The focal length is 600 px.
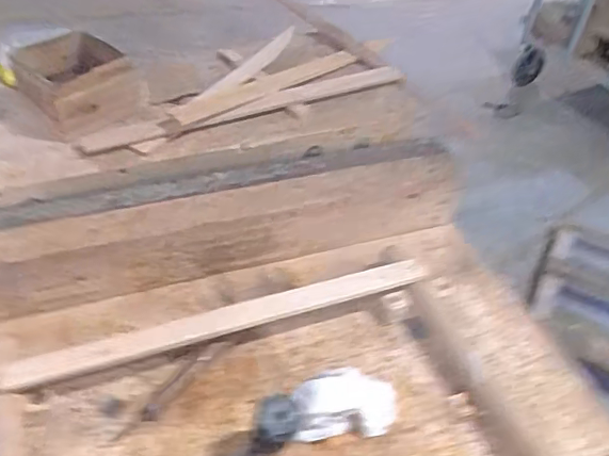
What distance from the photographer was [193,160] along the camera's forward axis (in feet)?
2.729

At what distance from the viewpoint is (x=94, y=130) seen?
32.40 inches

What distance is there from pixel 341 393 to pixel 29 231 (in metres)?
0.421

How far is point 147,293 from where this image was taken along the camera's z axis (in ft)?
2.585

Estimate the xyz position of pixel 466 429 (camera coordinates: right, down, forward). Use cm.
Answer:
(17.9, 22.4, 66.9)

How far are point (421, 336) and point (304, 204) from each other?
224mm

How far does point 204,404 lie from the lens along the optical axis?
0.675 metres

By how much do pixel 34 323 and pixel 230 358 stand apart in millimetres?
257

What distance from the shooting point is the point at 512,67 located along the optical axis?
8.631 ft

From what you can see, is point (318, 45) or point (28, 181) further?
point (318, 45)

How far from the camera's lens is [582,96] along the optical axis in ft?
7.726

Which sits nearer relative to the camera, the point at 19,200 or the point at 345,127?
the point at 19,200

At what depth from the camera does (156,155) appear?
0.822m

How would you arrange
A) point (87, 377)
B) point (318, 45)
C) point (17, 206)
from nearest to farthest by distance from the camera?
1. point (87, 377)
2. point (17, 206)
3. point (318, 45)

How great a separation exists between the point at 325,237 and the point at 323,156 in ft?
0.406

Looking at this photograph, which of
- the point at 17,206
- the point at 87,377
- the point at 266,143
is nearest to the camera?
the point at 87,377

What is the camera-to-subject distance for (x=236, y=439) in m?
0.646

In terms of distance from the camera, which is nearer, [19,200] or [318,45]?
[19,200]

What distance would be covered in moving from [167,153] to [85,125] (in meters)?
0.123

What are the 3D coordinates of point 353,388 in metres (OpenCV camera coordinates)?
(0.055, 0.180, 0.670)

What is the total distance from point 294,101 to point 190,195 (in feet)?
0.752

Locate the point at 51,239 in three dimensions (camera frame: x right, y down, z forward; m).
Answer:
(-0.308, 0.014, 0.713)

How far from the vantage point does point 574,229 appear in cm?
198.3
